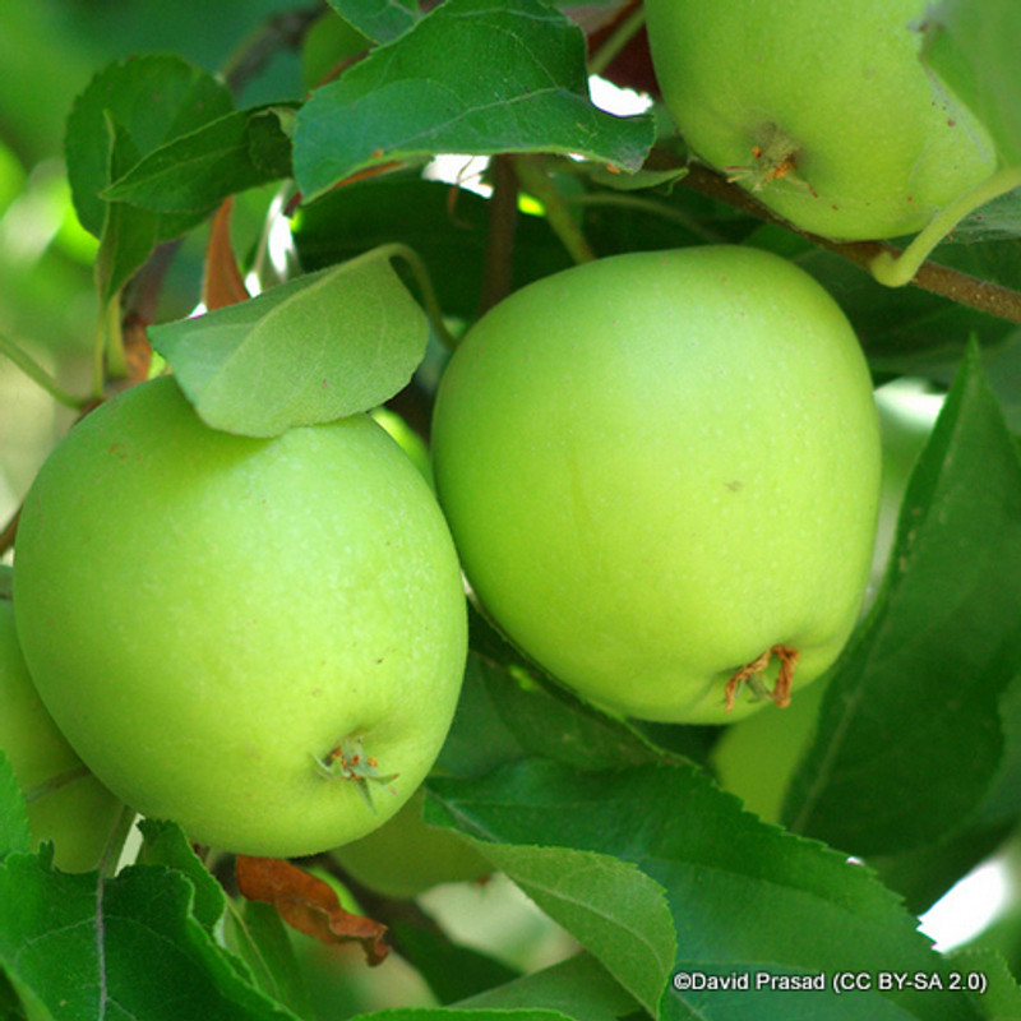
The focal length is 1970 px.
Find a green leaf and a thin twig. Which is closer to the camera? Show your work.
Green leaf: at (300, 350), depth ≈ 27.6 cm
Thin twig: at (500, 235), depth ≈ 32.5 cm
Comparison: 27.6 < 32.5
Answer: green leaf
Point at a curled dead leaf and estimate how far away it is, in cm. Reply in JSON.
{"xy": [308, 904], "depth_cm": 30.8}
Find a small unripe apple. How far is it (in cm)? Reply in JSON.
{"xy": [666, 476], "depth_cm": 27.5}
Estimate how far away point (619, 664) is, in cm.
28.9
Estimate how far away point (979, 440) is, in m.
0.330
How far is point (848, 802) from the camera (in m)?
0.365
